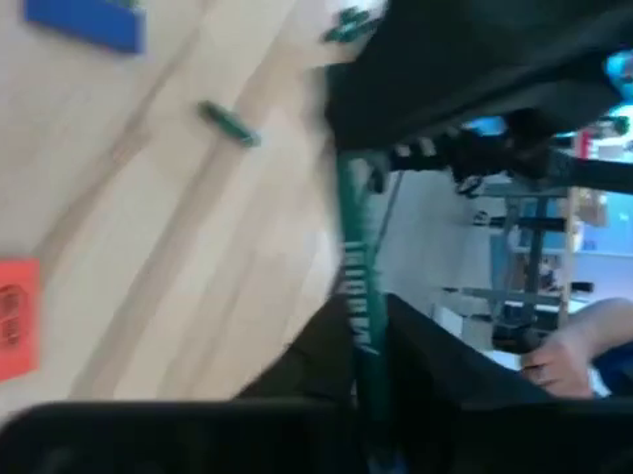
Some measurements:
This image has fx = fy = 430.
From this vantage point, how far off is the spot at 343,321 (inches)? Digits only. 3
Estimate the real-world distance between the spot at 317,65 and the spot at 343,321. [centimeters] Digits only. 31
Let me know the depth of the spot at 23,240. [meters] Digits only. 0.17
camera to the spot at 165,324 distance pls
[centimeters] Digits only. 23
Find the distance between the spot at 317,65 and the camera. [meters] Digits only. 0.35
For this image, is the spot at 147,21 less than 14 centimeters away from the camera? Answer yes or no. no
